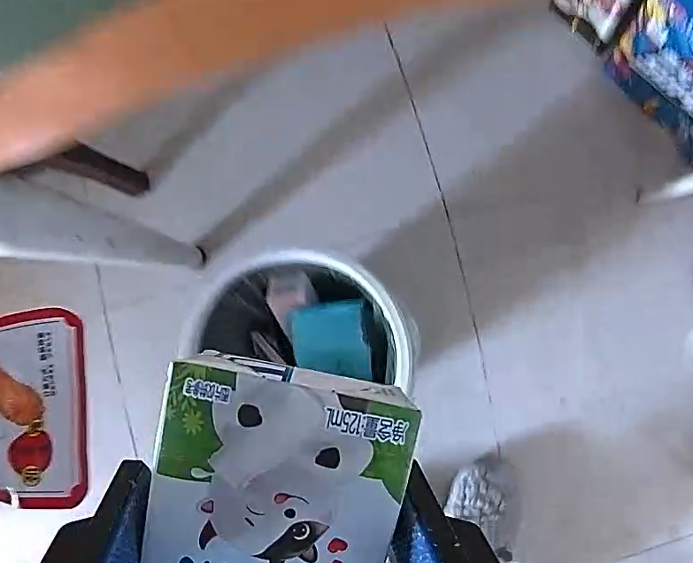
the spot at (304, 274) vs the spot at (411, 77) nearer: The spot at (304, 274).
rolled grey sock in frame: No.
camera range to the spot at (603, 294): 30.3in.
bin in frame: Yes.
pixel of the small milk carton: (272, 545)
